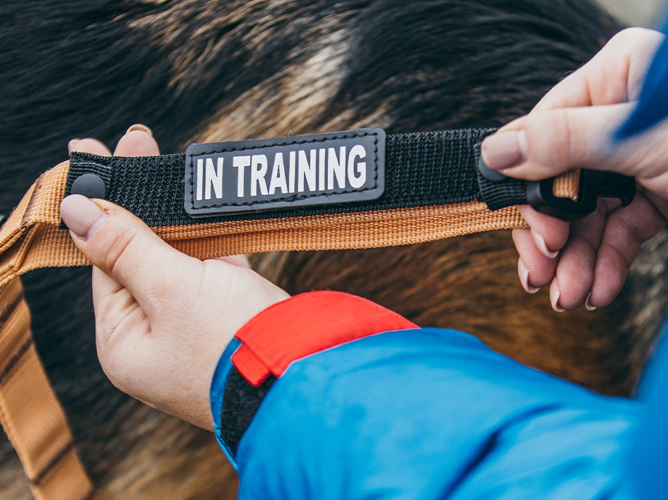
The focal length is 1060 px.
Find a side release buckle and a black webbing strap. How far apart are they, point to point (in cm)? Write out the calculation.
Side release buckle: at (585, 194), depth ≈ 46.5 cm
Black webbing strap: at (406, 180), depth ≈ 48.5 cm
Gap across the image ≈ 7.7 cm
Depth gap = 48.5 − 46.5 = 2.0 cm
Distance = √(gap across the image² + depth gap²) = √(7.7² + 2.0²) = 8.0 cm
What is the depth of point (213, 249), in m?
0.503
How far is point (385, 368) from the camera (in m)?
0.430
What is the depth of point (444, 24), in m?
0.609
